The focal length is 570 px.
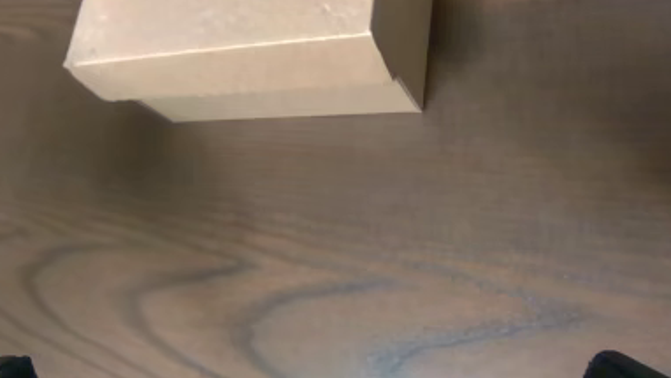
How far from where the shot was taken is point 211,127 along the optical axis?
0.412m

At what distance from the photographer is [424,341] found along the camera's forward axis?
0.315 m

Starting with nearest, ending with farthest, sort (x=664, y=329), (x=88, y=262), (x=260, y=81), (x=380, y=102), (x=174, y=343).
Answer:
(x=664, y=329)
(x=260, y=81)
(x=380, y=102)
(x=174, y=343)
(x=88, y=262)

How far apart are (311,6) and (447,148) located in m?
0.119

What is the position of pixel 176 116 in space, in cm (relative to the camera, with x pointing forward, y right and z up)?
(41.4, -11.7, 5.3)

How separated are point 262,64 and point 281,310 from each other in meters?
0.151

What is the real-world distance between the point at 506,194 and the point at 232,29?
6.77 inches

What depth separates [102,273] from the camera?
414 mm

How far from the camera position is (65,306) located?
1.379ft

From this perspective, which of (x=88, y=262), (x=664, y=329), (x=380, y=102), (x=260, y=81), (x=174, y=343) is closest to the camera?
(x=664, y=329)

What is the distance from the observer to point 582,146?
12.24 inches

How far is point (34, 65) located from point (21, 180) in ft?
0.367

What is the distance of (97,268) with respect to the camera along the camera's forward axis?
16.45 inches

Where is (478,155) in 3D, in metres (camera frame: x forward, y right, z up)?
(0.331, 0.081, 0.019)

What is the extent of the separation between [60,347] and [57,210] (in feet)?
0.360

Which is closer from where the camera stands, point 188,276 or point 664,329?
point 664,329

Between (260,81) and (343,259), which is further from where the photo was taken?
(343,259)

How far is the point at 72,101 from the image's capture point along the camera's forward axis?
0.478 metres

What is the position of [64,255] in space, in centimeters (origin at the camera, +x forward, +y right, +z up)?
(43.4, -21.3, -5.2)

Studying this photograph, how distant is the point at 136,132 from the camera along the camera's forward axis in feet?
1.440

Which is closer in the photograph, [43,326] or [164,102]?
[164,102]

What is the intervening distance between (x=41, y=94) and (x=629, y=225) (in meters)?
0.471

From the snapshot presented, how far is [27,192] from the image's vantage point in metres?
0.470
